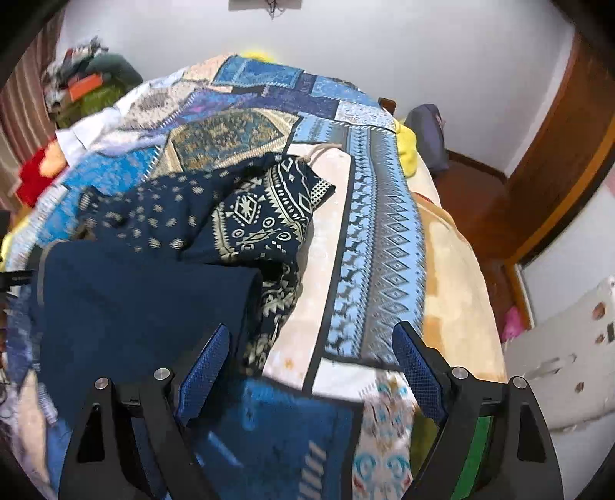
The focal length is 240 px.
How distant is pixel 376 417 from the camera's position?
0.135 m

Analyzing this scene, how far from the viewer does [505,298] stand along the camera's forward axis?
86.6 centimetres

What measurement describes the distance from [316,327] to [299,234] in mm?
77

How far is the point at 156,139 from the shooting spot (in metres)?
0.351

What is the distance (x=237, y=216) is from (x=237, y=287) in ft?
0.352

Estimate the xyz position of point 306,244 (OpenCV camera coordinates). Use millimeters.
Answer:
(-3, -15, 233)

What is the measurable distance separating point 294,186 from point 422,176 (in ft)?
1.096

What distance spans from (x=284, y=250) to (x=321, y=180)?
13.0 cm

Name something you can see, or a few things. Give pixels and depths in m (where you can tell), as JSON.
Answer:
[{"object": "bedspread", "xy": [369, 250], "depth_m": 0.223}, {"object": "brown floor", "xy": [473, 192], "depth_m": 1.323}, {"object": "garment", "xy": [154, 308]}, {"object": "wooden door", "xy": [557, 154]}]

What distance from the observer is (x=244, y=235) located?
0.692 feet

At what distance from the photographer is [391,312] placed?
19.0 centimetres

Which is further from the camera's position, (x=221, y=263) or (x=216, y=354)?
(x=221, y=263)

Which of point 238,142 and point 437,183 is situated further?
point 437,183

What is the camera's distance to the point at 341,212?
0.828ft

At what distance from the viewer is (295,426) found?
122mm

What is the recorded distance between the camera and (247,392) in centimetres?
13.0

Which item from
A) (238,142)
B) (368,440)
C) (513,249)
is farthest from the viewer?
(513,249)

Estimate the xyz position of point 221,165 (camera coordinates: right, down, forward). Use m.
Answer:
(-0.123, -0.130, 0.292)
